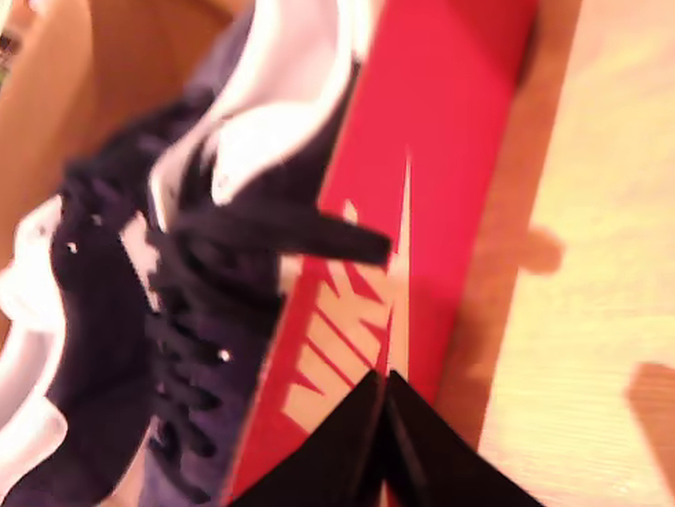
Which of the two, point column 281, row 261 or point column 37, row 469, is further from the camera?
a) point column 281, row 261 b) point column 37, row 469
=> b
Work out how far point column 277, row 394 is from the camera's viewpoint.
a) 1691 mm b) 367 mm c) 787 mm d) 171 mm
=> d
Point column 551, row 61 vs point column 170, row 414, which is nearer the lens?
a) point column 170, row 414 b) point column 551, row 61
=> a
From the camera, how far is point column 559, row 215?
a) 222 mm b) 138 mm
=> a
